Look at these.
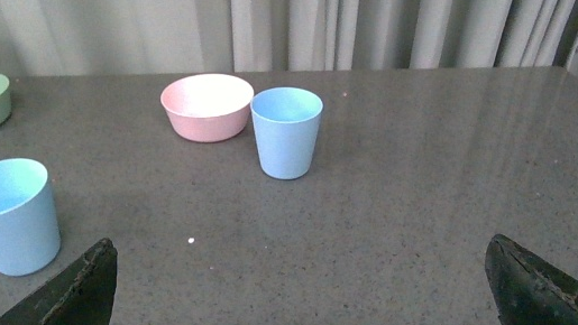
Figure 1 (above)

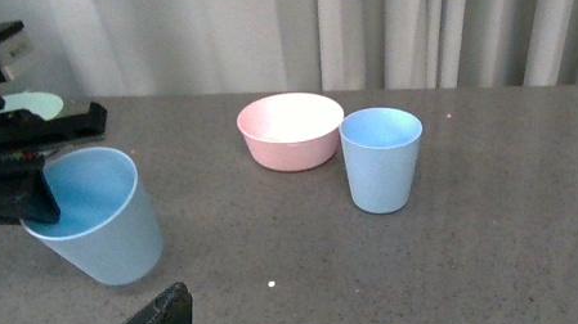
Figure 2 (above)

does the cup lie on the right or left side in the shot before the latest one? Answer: left
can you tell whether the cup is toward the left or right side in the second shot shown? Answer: right
